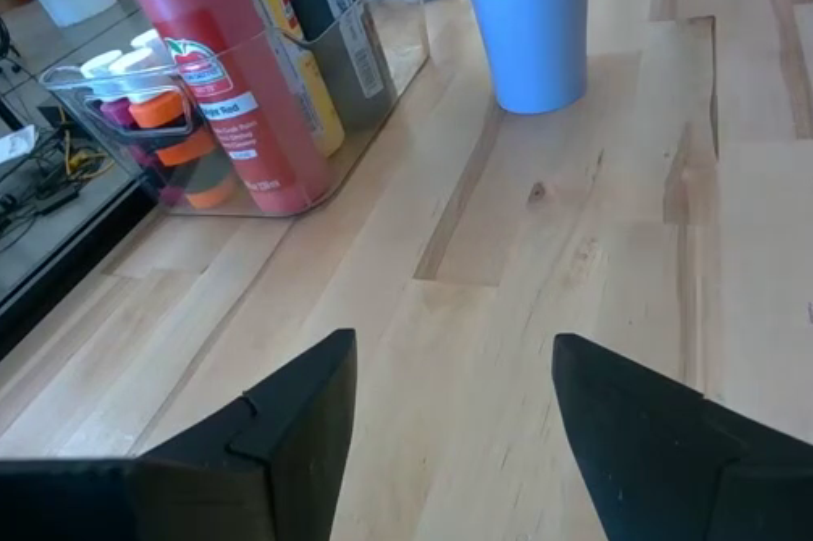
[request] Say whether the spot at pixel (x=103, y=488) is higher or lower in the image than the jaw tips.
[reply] lower
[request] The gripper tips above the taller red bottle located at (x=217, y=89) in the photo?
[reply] no
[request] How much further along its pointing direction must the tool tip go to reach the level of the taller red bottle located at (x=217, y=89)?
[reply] 6.8 inches
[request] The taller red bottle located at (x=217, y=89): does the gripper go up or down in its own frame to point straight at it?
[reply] up
